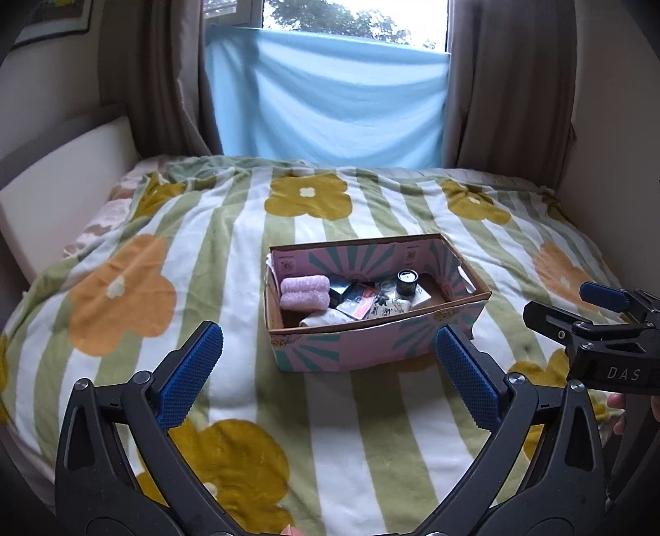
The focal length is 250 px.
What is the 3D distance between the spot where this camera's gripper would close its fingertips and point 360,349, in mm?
209

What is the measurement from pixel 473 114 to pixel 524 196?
1.349 feet

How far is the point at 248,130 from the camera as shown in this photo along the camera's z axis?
40.26 inches

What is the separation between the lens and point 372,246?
43.3cm

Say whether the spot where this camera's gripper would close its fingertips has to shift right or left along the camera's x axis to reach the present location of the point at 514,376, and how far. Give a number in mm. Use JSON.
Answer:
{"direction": "right", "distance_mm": 64}

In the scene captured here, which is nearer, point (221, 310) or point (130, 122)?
point (221, 310)

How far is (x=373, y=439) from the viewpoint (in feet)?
0.899

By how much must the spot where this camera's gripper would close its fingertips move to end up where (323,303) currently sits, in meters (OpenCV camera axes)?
(-0.011, 0.040, 0.242)

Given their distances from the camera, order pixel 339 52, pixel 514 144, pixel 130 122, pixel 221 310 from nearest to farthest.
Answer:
pixel 221 310 → pixel 130 122 → pixel 339 52 → pixel 514 144

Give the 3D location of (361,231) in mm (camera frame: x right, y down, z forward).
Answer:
(73, -49, 605)

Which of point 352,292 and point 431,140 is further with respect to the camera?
point 431,140

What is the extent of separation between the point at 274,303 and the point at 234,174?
1.858 ft

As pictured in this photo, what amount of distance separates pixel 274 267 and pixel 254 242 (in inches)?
4.86

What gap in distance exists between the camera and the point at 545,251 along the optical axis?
0.563 m

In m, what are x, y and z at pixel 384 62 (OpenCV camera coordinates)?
(0.233, -0.824, 0.858)

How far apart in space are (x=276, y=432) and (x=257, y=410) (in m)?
0.042

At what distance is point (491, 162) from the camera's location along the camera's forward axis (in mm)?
985

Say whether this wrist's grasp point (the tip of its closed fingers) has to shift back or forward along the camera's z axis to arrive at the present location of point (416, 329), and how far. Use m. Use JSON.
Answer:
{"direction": "forward", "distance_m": 0.184}

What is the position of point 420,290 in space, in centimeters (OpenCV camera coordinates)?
(15.6, 6.5, 42.2)

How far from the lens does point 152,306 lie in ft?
1.209

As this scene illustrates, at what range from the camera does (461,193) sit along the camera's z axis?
31.27 inches

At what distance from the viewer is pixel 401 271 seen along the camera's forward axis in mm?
423

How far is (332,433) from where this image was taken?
280 millimetres

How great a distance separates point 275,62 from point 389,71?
0.495 m

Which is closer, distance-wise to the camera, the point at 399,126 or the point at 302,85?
the point at 302,85

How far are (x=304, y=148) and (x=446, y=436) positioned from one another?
3.803 feet

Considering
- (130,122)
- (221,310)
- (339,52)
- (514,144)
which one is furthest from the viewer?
(514,144)
